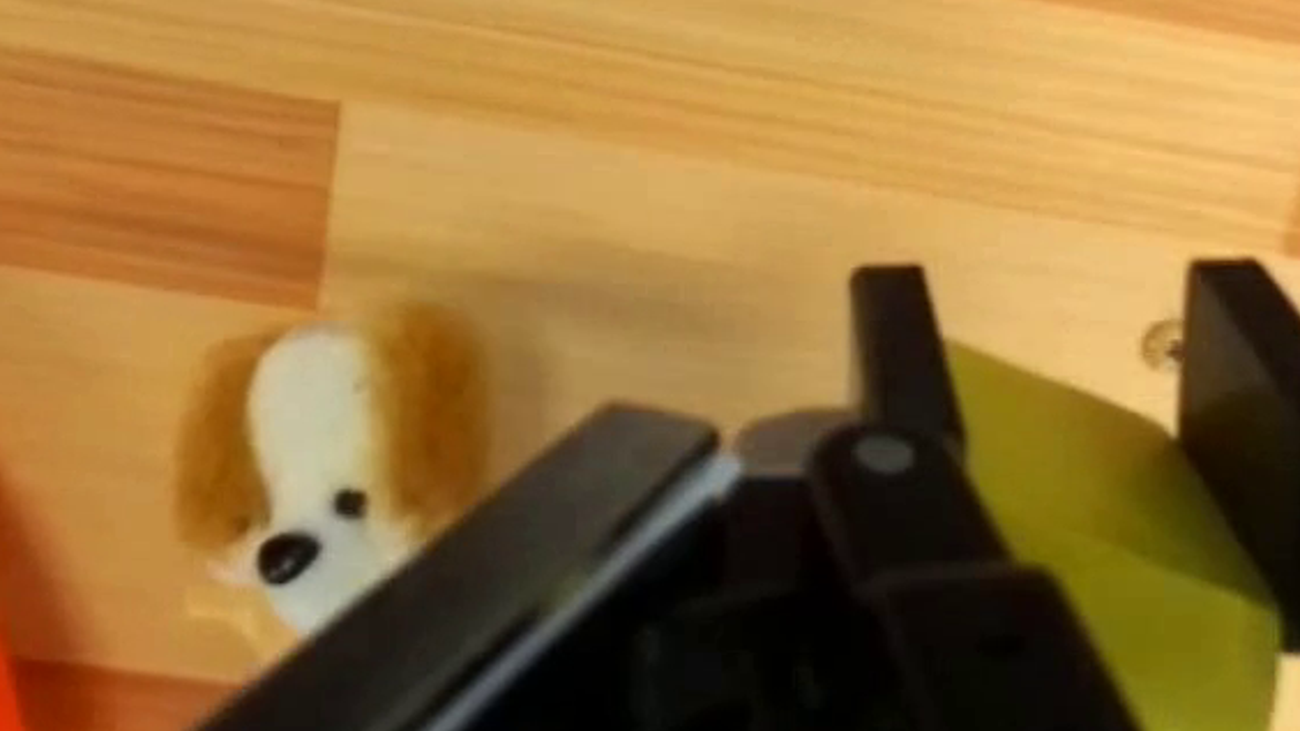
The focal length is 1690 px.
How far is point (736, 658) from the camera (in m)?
0.122
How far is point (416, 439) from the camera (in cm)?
22.0
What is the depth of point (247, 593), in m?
0.209
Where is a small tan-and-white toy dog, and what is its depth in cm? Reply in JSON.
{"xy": [339, 418], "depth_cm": 20.9}
